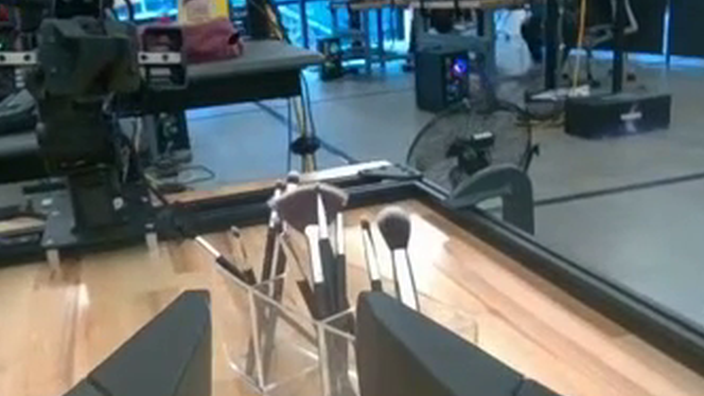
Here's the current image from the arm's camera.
Which object lies further away from the lens, the point at [66, 68] or the point at [204, 90]?
A) the point at [204, 90]
B) the point at [66, 68]
A
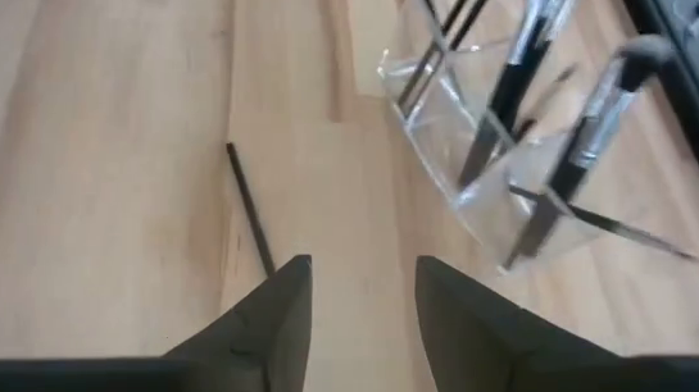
Which object lies further away from the lens, the point at [349, 142] or the point at [303, 313]?
A) the point at [303, 313]
B) the point at [349, 142]
B
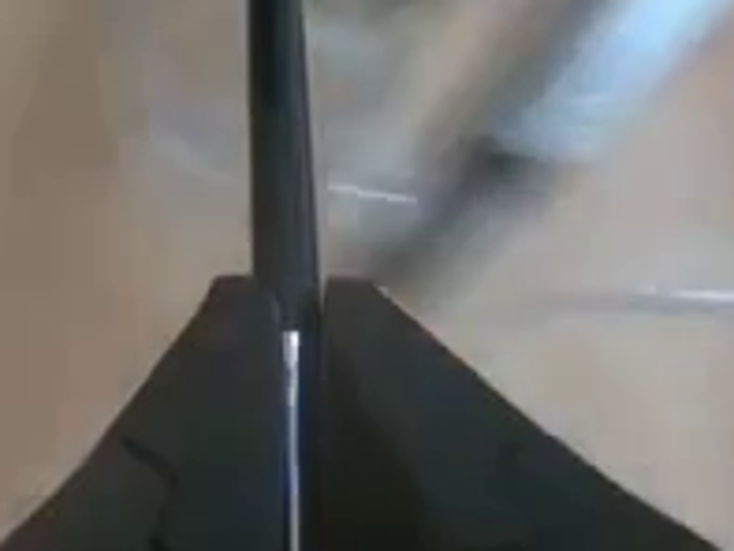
Which object lies further away from the lens, the point at [262, 482] or the point at [221, 314]?
A) the point at [262, 482]
B) the point at [221, 314]
B
